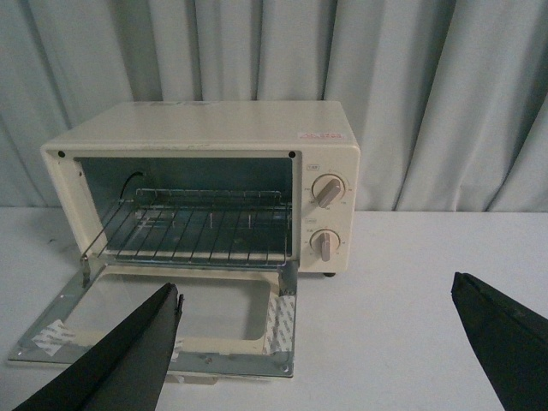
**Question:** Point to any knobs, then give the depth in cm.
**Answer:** (328, 191), 37 cm

